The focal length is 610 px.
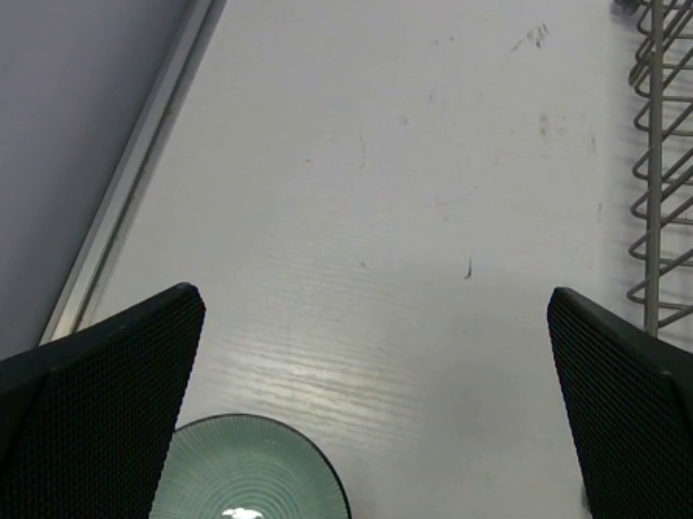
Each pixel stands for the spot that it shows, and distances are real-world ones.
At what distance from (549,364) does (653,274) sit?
0.277 ft

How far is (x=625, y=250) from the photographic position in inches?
15.91

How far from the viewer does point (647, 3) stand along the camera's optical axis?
1.508 feet

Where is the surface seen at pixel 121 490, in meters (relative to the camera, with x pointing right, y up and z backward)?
(-0.040, -0.041, -0.113)

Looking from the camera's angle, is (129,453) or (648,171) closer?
(129,453)

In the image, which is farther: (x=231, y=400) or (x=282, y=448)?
(x=231, y=400)

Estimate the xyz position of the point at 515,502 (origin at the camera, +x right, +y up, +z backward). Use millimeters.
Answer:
(97, -139, -345)

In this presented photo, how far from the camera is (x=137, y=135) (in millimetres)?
461

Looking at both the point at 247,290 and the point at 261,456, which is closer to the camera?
the point at 261,456

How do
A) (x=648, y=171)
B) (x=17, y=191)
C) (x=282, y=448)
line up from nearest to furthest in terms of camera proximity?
(x=282, y=448), (x=17, y=191), (x=648, y=171)

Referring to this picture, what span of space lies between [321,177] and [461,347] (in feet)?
0.488

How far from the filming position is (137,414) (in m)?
0.118

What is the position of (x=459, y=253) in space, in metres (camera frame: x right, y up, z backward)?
(0.076, 0.004, -0.401)

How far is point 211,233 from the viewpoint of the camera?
40.4 cm

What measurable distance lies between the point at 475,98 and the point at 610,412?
37.7cm

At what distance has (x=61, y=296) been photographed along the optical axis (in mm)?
411

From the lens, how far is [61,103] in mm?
373

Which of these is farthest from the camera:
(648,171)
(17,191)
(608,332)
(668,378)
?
(648,171)

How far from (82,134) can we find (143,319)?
32.5cm

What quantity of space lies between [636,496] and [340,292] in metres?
0.301

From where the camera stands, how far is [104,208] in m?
0.436

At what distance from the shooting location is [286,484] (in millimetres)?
326

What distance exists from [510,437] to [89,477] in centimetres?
30.0
